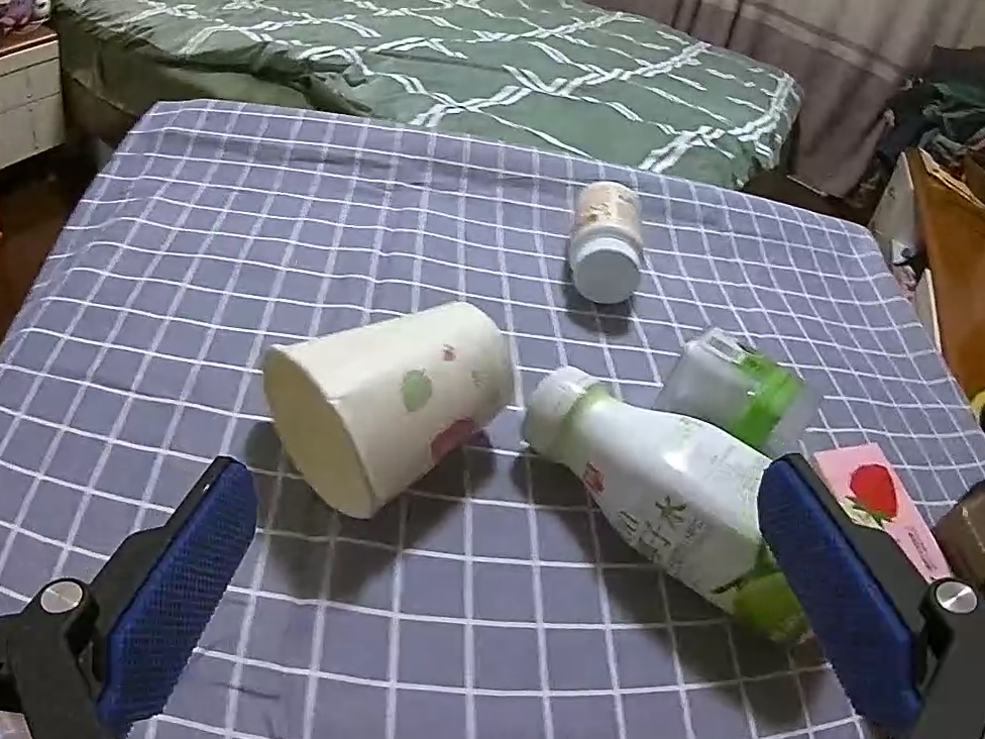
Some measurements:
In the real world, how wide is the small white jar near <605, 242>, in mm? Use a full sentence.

The real width of the small white jar near <605, 242> is roughly 44 mm.

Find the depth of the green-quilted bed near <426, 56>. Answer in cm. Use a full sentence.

From where the picture was taken, the green-quilted bed near <426, 56> is about 126.1 cm away.

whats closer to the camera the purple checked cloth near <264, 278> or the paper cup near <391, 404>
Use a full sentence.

Of the purple checked cloth near <264, 278> and the paper cup near <391, 404>, the one in front from the camera's view is the paper cup.

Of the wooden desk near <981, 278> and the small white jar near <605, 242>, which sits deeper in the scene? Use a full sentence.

Of the wooden desk near <981, 278> and the small white jar near <605, 242>, the one sitting further away is the wooden desk.

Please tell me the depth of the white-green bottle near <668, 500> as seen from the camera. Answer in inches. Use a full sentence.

From the viewpoint of this photo, the white-green bottle near <668, 500> is 8.4 in away.

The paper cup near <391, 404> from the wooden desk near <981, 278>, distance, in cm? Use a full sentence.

From the paper cup near <391, 404> to the wooden desk near <981, 278> it is 138.9 cm.

